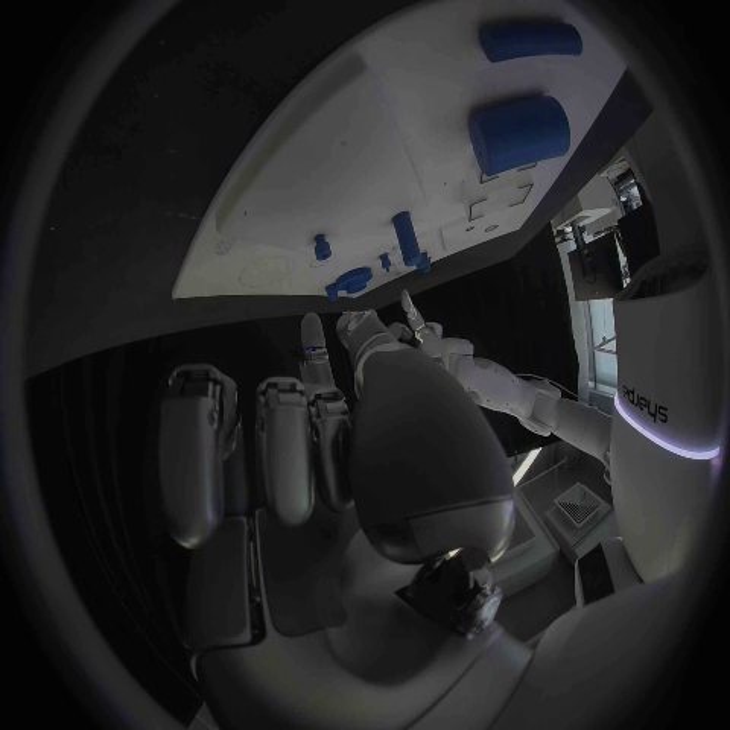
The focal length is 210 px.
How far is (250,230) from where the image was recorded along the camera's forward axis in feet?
0.35

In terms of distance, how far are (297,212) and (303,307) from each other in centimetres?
29.8

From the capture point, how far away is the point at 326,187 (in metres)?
0.10

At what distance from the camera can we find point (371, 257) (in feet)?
0.90

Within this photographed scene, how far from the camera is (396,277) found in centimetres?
43.3

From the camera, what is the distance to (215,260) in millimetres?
139

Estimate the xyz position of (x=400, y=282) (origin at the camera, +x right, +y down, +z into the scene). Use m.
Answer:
(0.100, -0.160, 0.481)

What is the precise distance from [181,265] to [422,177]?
0.678 ft

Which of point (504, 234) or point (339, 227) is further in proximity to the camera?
point (504, 234)

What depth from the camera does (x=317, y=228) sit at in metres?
0.14

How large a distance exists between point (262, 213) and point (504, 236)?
0.45 metres

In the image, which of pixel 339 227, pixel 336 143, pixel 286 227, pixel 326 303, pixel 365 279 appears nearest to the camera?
pixel 336 143

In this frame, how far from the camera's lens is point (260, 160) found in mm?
73

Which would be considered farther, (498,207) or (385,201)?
(498,207)

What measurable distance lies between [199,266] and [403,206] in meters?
0.17

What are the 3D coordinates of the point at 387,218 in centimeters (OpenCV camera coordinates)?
(2.3, -9.9, 15.7)

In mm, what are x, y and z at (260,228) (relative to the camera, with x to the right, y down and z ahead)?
(-63, -69, 112)

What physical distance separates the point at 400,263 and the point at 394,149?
264 mm

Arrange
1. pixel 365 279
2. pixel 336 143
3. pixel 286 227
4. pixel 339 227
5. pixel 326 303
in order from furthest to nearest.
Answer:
pixel 326 303, pixel 365 279, pixel 339 227, pixel 286 227, pixel 336 143

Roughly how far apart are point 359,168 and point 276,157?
48 millimetres

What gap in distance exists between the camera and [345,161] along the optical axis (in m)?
0.09

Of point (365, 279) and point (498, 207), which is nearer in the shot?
point (498, 207)

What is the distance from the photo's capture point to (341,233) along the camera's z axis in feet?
0.52
